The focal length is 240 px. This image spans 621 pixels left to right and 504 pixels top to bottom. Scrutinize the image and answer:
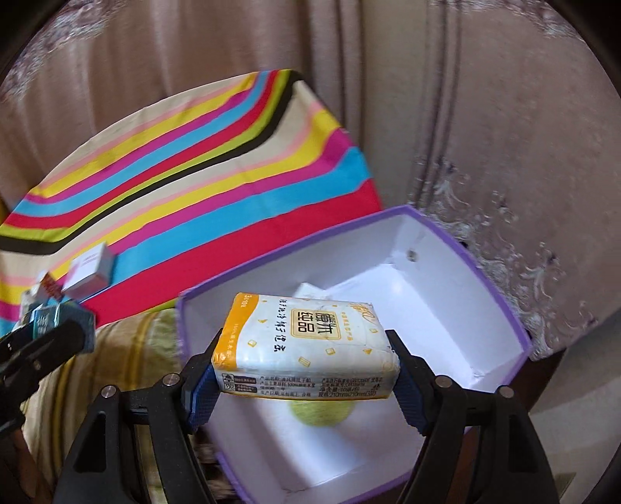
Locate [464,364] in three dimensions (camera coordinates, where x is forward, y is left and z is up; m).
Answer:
(0.254, -0.213, -0.132)

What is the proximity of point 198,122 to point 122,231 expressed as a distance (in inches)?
15.42

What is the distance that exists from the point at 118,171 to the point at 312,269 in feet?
2.030

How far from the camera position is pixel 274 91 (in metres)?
0.411

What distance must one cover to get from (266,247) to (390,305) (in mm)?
192

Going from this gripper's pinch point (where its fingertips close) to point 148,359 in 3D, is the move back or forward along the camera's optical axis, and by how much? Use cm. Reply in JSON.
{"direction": "forward", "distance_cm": 3.0}

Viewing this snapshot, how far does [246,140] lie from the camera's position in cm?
46.7

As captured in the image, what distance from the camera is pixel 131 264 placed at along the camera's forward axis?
27.0 centimetres

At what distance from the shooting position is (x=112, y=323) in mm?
184

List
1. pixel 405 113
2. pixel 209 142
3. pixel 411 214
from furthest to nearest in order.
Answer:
pixel 405 113 > pixel 209 142 > pixel 411 214

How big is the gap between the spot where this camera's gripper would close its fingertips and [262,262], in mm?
139

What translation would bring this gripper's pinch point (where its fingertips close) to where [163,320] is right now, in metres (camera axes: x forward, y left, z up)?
(0.080, 0.148, -0.018)

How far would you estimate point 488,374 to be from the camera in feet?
0.693

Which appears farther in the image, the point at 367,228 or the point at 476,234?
the point at 476,234

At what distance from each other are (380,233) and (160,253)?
29.5 centimetres

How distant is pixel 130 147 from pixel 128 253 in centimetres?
44.1

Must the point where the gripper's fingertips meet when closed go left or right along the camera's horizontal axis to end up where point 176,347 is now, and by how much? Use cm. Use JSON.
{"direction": "left", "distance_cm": 12.3}

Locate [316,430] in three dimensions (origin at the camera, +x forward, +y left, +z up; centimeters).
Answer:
(23.0, -1.1, -19.0)

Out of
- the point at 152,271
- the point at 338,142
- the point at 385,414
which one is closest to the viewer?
the point at 385,414

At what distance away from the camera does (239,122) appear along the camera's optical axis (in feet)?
1.632

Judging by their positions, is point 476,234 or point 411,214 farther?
point 476,234

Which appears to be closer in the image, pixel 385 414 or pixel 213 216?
pixel 385 414

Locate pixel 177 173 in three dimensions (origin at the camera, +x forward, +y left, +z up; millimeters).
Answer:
(433, 277, 202)

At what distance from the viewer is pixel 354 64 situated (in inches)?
18.06

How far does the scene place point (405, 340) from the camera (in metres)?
0.293

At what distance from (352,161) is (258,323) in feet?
1.038

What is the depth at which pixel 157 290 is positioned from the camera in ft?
0.786
